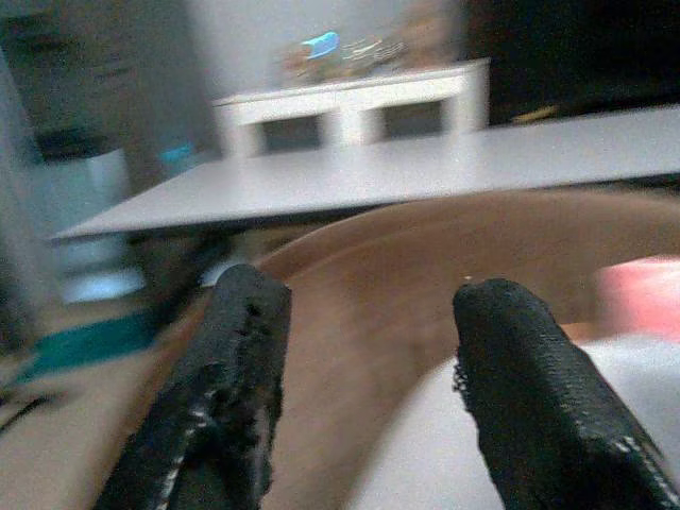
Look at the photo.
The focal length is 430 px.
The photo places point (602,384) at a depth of 0.065 m.
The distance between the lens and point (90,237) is 0.814 m.
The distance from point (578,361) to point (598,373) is 0.004 m.
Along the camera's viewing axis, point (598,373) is 0.068 m out.
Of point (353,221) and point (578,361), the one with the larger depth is point (353,221).
